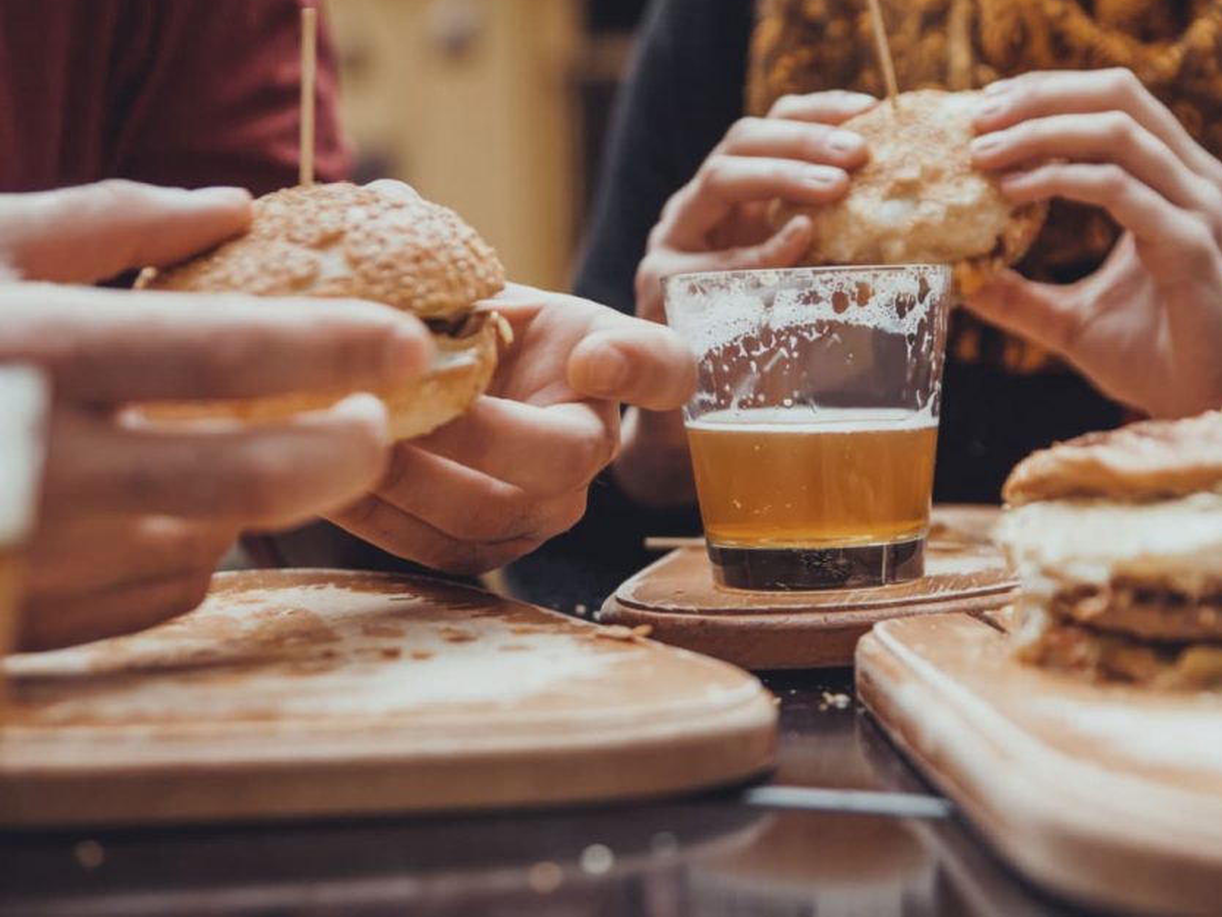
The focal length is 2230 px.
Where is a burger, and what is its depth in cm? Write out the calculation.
Location: (372, 271)
Endpoints: (144, 274), (506, 325)
Apparent span = √((506 − 144)² + (325 − 274)²) = 366 px
Physical span ≈ 10.1 cm
Depth = focal length × physical span ÷ apparent span = 2230 × 10.1 ÷ 366 = 61.5 cm
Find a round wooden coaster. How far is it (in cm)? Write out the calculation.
Location: (811, 614)
Endpoints: (605, 620), (1010, 574)
Apparent span = √((1010 − 605)² + (620 − 574)²) = 408 px
Physical span ≈ 11.9 cm
Depth = focal length × physical span ÷ apparent span = 2230 × 11.9 ÷ 408 = 65.0 cm
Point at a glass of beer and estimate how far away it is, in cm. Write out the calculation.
Location: (813, 419)
Endpoints: (813, 268), (813, 588)
Apparent span = 588 − 268 = 320 px
Physical span ≈ 10.1 cm
Depth = focal length × physical span ÷ apparent span = 2230 × 10.1 ÷ 320 = 70.4 cm
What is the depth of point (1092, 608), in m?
0.56
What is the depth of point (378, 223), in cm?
61.9
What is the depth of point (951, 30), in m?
0.96
